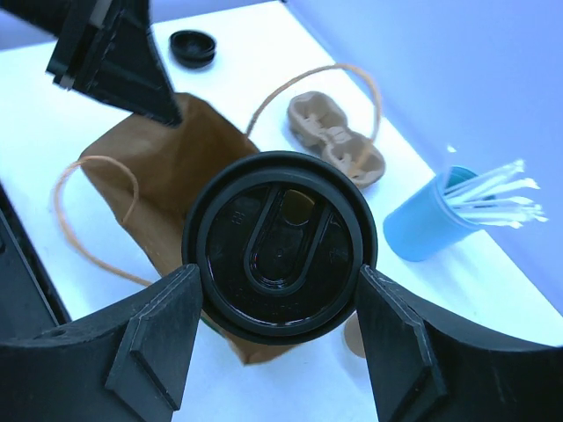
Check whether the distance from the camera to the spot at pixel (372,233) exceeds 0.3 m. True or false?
false

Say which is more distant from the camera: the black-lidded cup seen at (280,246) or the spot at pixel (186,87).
spot at pixel (186,87)

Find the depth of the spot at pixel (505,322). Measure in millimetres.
613

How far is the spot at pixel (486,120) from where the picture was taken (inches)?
25.0

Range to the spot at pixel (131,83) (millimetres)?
258

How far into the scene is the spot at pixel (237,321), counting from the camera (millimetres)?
132

